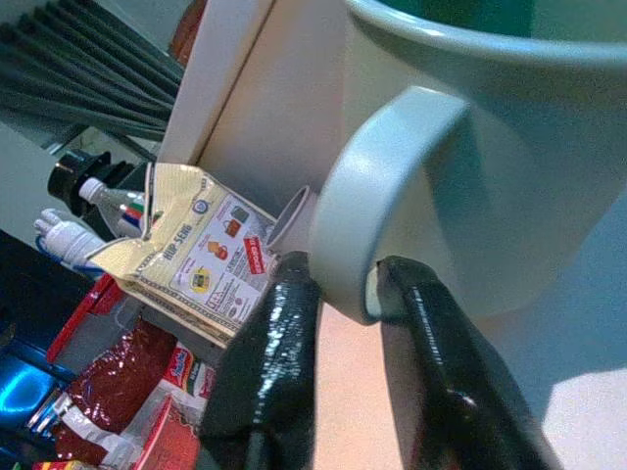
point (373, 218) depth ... 2.8 in
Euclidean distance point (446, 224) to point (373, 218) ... 1.4 in
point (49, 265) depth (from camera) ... 23.0 in
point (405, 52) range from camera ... 3.2 in
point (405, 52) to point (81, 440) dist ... 19.7 in
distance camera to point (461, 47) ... 2.9 in
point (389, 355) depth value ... 3.3 in
